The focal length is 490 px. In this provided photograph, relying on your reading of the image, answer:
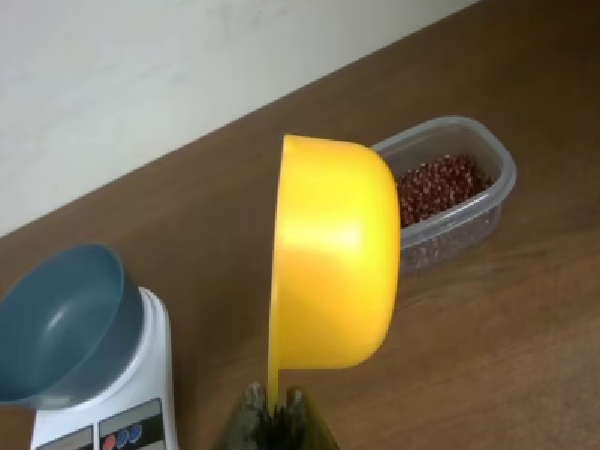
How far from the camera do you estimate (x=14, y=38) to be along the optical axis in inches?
23.50

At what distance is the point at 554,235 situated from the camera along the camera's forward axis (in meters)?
0.425

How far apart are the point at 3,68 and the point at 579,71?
0.697 meters

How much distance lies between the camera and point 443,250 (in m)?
0.430

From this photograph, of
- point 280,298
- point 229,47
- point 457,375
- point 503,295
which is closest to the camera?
point 280,298

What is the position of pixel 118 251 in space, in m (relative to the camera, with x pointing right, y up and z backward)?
(-0.242, -0.036, -0.639)

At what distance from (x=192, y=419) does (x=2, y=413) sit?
257 millimetres

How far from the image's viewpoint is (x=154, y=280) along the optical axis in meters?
0.577

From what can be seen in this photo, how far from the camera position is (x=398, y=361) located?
40.2 centimetres

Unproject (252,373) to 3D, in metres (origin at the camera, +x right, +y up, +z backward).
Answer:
(-0.044, -0.136, -0.444)

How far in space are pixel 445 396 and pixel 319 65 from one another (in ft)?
1.667

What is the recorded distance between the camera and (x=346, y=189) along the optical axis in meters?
0.102

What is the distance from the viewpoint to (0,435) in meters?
0.508

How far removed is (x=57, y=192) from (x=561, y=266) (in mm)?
701

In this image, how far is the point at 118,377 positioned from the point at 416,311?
0.916ft

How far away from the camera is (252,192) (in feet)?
2.023

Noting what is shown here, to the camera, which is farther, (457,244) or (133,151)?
(133,151)

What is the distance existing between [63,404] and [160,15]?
475mm

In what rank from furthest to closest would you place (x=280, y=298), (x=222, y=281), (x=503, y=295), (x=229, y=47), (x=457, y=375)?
(x=229, y=47)
(x=222, y=281)
(x=503, y=295)
(x=457, y=375)
(x=280, y=298)

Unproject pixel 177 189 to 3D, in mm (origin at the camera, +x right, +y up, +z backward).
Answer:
(-174, 51, -682)

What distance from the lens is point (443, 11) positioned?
2.299ft

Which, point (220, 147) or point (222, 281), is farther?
point (220, 147)
